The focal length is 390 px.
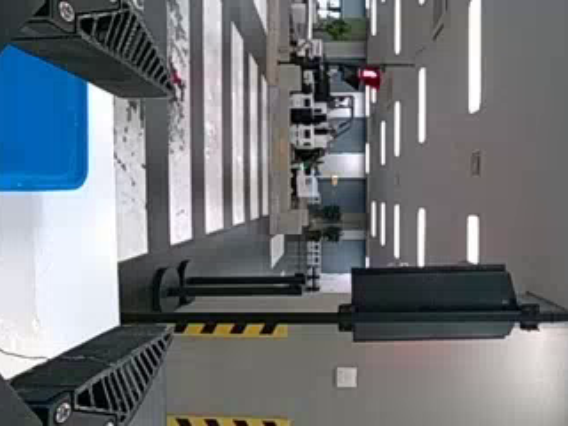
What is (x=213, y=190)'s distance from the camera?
3361 millimetres

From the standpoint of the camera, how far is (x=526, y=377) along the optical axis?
2.10 metres

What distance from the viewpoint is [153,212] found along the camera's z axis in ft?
7.43

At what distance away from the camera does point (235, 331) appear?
2.32m

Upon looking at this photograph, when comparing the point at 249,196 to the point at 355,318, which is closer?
the point at 355,318

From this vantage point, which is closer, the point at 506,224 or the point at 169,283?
the point at 169,283

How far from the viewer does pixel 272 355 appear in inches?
90.16

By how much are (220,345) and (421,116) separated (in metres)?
5.09

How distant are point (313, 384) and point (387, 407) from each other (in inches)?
18.03

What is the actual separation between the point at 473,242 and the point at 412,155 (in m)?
3.08

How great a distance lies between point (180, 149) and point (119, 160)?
0.74 meters

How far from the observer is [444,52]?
4.81 meters

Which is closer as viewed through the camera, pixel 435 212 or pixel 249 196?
pixel 249 196

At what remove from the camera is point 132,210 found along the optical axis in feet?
6.67

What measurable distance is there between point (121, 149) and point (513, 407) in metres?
2.57

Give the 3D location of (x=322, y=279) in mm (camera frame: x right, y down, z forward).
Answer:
(1054, 1812, 10408)

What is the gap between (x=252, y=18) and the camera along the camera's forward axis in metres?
4.92

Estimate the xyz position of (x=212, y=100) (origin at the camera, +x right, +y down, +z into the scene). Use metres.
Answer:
(-0.601, -0.957, 3.309)

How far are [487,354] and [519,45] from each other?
244.2 centimetres

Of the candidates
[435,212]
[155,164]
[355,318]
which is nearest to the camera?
[355,318]

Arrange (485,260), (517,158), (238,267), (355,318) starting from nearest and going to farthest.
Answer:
1. (355,318)
2. (517,158)
3. (485,260)
4. (238,267)

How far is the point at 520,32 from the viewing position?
9.497ft

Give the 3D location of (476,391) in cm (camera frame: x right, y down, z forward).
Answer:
(112.0, 104.2, 213.9)
